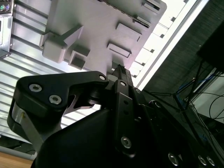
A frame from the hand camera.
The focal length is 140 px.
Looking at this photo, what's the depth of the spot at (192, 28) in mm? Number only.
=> 1074
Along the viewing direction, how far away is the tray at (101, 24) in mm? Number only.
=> 301
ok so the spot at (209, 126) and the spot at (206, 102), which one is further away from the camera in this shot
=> spot at (209, 126)
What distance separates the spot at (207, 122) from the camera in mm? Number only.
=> 1438
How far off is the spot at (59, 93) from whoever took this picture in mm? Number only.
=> 80
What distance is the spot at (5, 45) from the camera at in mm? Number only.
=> 332
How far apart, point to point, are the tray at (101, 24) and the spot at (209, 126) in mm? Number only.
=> 1690
